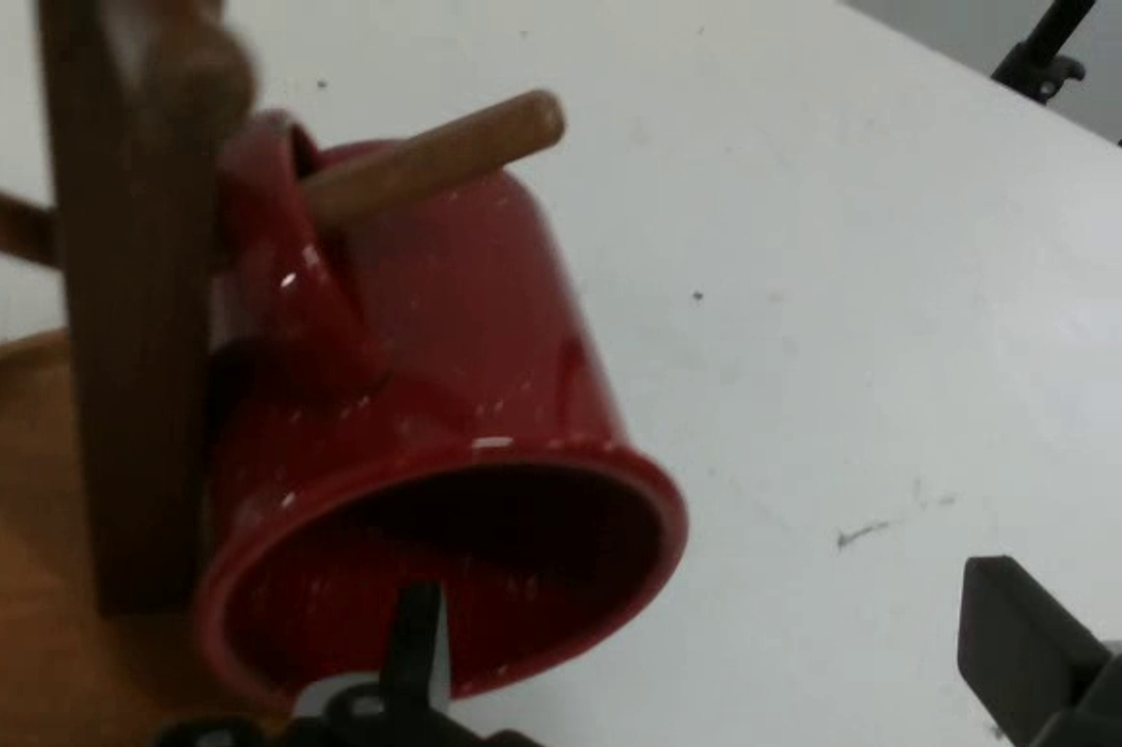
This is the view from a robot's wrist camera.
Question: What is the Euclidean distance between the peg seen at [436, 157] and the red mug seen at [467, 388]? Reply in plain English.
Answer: The actual distance between the peg seen at [436, 157] and the red mug seen at [467, 388] is close to 4.0 cm.

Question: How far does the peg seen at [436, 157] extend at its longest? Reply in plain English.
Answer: Lengthwise, the peg seen at [436, 157] comes in at around 4.3 cm.

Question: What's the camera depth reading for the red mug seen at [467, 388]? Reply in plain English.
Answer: Measured from the camera, the red mug seen at [467, 388] is 20.2 cm away.

